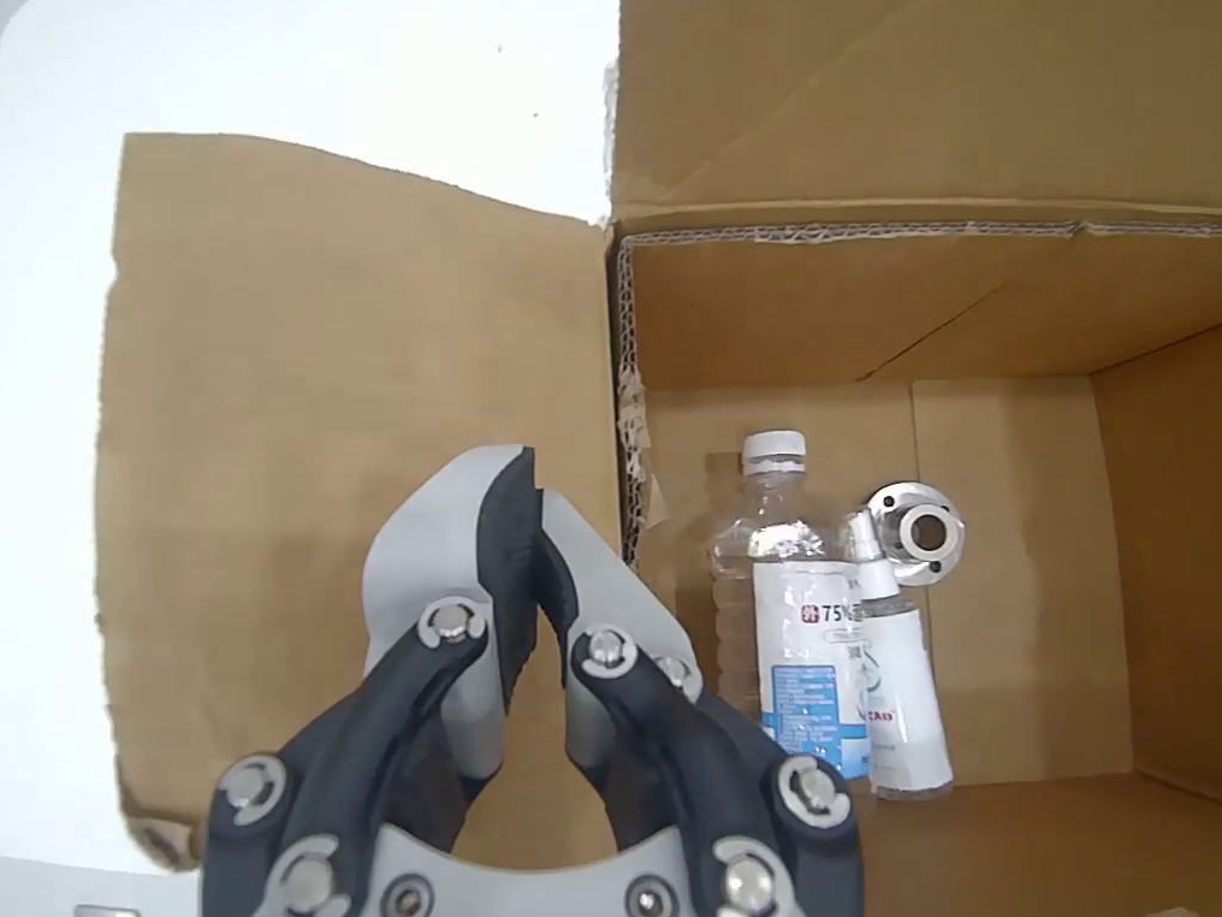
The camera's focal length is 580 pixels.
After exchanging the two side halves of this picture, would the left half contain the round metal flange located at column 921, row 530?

yes

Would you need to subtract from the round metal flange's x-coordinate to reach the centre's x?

yes

